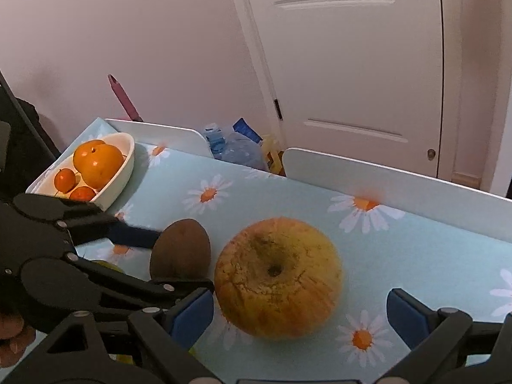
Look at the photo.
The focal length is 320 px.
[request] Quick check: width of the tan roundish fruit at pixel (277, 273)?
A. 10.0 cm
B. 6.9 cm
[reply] B
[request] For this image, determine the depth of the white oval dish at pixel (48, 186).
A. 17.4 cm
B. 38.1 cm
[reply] B
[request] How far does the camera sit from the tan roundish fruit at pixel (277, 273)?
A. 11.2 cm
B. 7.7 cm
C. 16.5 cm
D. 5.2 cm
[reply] C
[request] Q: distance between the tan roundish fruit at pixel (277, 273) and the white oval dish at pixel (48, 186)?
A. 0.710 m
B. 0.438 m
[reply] B
